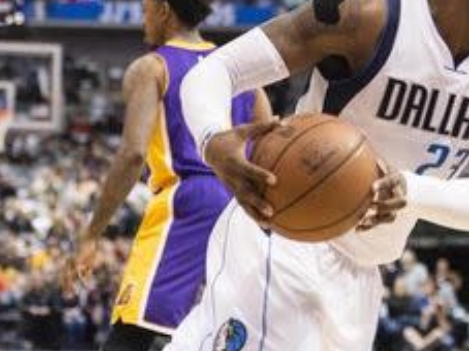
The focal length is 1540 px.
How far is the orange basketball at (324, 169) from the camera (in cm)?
332.8
